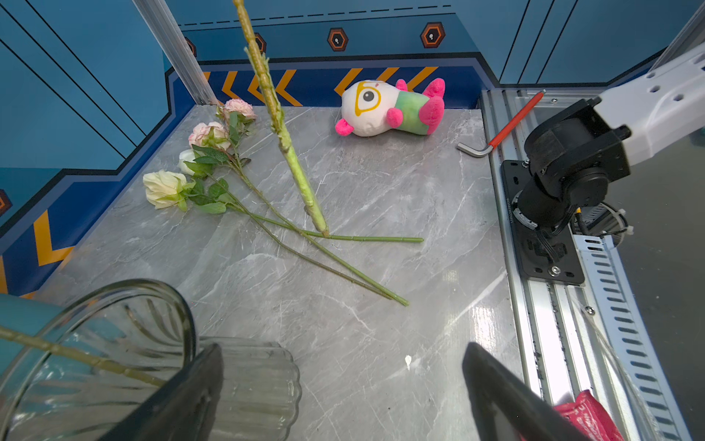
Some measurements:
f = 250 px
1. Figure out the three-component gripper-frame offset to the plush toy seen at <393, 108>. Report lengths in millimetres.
Move the gripper 96 mm right, 49 mm up and 418 mm forward.
